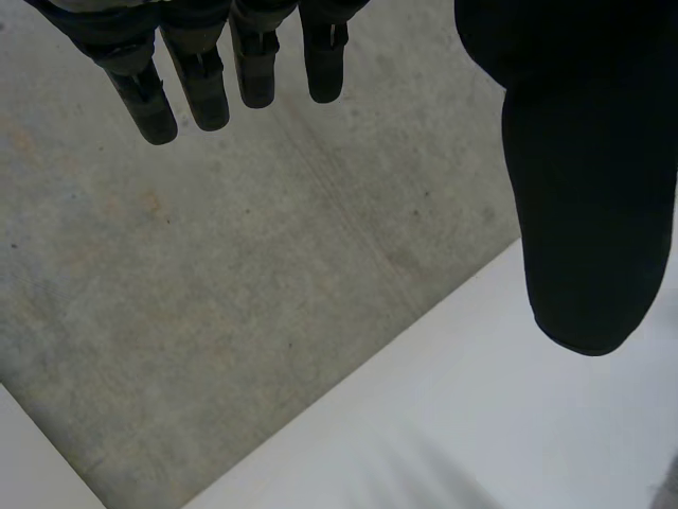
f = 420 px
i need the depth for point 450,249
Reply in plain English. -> 29.2 in or so.
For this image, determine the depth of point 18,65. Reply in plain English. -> Estimated at 24.2 in.
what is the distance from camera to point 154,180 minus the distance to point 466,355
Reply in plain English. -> About 4.6 in further away.
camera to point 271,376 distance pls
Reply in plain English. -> About 26.7 in.
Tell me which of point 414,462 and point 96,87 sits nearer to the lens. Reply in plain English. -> That would be point 414,462.
